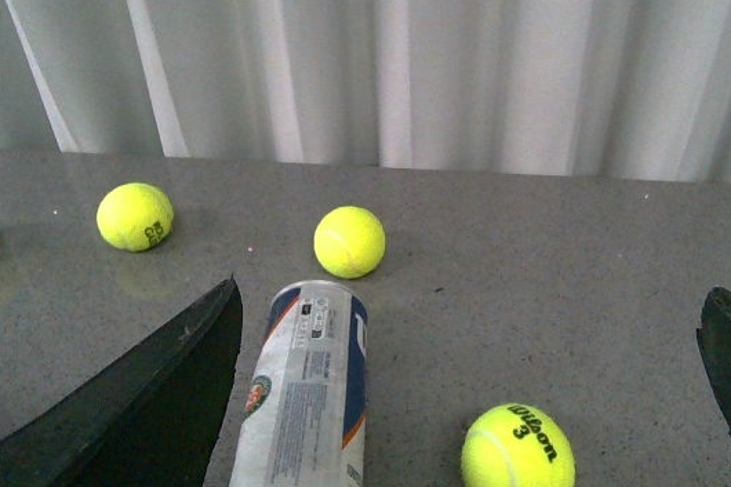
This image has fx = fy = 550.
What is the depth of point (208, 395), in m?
0.09
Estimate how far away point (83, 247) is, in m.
0.56
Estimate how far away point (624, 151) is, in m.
0.72
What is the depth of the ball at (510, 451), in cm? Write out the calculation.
True span: about 6.3 cm
Edge pixels: (462, 451), (571, 451)
Span in the image = 571 - 462 = 109 px
Depth = focal length * true span / span in the image = 550 * 6.3 / 109 = 31.8 cm
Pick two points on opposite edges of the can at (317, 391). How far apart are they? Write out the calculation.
True span: about 6.6 cm
Edge pixels: (252, 389), (365, 394)
Span in the image = sqrt((365 - 252)^2 + (394 - 389)^2) = 113 px
